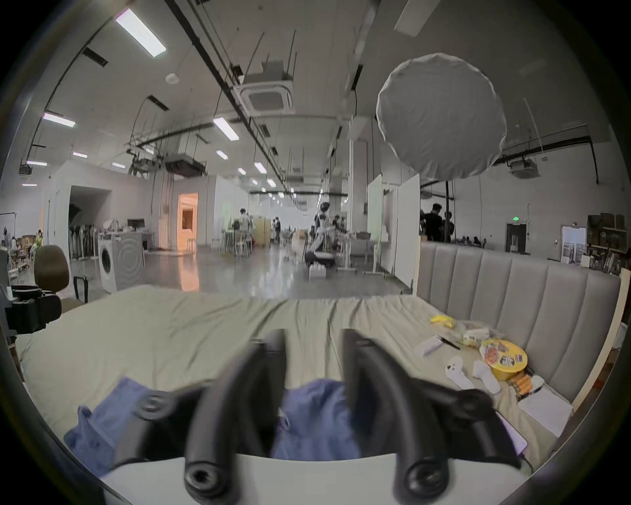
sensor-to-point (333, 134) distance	606 centimetres
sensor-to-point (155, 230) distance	543 centimetres
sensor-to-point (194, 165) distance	558 centimetres
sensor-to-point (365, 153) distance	573 centimetres
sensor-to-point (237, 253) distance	554 centimetres
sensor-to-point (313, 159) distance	756 centimetres
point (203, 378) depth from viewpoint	37 centimetres
